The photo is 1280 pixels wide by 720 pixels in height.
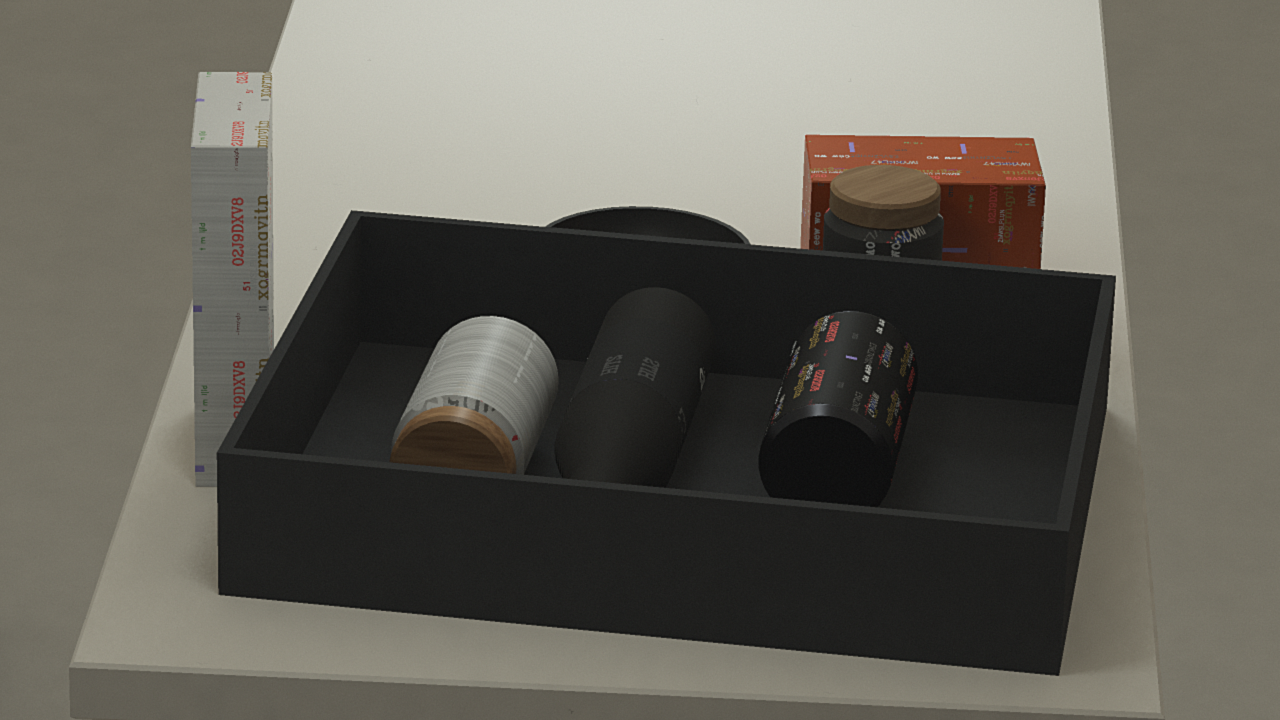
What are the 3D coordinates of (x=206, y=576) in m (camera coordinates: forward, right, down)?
(2.387, -0.207, 0.104)

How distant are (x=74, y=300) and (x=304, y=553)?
2408 mm

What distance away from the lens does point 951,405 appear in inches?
101.49

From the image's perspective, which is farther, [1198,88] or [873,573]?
[1198,88]

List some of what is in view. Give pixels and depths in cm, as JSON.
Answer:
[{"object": "can", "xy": [840, 412], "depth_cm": 241.7}]

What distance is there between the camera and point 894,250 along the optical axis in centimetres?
259.1

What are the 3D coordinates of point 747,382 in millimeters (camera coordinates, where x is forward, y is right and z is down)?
(2598, 56, 12)

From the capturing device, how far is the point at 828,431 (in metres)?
2.420

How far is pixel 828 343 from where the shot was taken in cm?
248.7

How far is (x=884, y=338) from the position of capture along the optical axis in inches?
98.53

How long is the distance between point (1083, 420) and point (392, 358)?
0.408m

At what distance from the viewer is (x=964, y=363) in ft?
8.471

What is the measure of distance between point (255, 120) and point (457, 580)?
0.842 ft

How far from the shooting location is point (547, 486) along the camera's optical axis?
231.9 cm

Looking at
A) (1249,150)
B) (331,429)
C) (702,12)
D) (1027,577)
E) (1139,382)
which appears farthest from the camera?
(1249,150)

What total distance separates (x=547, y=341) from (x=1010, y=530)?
40.1cm

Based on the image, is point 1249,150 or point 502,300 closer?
point 502,300

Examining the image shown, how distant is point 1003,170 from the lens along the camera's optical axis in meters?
2.676
